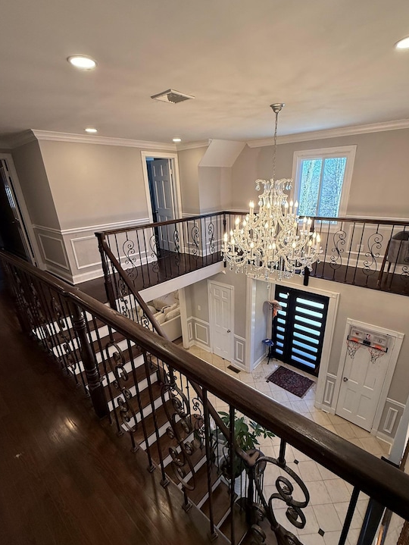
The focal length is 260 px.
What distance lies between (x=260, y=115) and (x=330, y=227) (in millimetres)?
2527

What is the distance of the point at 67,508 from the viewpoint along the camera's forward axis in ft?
3.94

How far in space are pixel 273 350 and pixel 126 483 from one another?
5511 mm

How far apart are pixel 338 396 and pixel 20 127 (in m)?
6.59

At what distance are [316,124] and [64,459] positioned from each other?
475 cm

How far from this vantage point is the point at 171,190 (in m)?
5.89

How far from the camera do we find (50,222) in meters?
4.54

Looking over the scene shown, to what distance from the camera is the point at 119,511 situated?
3.85ft

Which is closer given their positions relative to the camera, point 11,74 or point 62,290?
point 62,290

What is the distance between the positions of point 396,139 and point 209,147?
303 cm

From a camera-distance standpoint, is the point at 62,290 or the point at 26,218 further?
the point at 26,218

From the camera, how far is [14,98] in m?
2.47

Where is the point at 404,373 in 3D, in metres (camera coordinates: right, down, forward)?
(3.10, 1.56, 3.73)

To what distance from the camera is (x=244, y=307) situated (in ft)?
18.5

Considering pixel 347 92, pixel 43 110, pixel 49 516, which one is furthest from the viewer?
pixel 43 110

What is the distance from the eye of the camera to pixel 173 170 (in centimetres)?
574

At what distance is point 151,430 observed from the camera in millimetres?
2831

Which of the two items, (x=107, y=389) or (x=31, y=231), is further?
(x=31, y=231)

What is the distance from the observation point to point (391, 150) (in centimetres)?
393

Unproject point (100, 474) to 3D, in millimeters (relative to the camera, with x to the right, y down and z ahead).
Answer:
(-555, 1088, 1343)

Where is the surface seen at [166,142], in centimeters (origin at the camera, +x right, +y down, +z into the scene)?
(-73, -252, 521)

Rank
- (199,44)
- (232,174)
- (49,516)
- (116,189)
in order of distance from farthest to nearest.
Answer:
1. (232,174)
2. (116,189)
3. (199,44)
4. (49,516)

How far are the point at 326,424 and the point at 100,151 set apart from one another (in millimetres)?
6255
